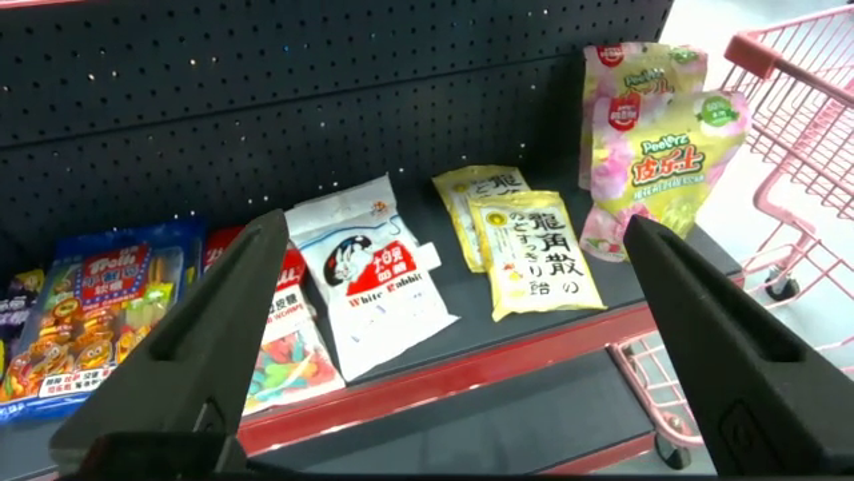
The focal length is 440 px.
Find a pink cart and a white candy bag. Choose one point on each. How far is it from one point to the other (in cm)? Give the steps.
Pink cart: at (810, 100), depth: about 47.6 cm
White candy bag: at (351, 235), depth: about 51.7 cm
Offset across the image: about 52.6 cm
Depth offset = 51.7 - 47.6 = 4.1 cm
Distance = sqrt(offset across the image^2 + depth offset^2) = sqrt(52.6^2 + 4.1^2) = 52.8 cm
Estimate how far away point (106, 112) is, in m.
0.460
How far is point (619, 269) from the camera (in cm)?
55.0
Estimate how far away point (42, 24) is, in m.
0.397
